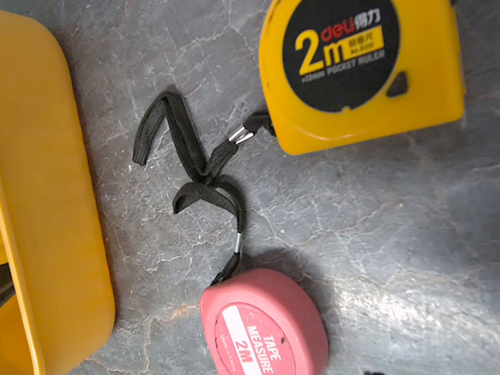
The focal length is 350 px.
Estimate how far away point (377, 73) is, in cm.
10.1
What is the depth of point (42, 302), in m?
0.199
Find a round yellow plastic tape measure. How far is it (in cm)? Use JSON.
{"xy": [358, 41], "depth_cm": 10.2}
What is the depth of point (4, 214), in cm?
18.2
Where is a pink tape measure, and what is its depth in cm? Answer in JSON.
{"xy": [264, 332], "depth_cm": 15.4}
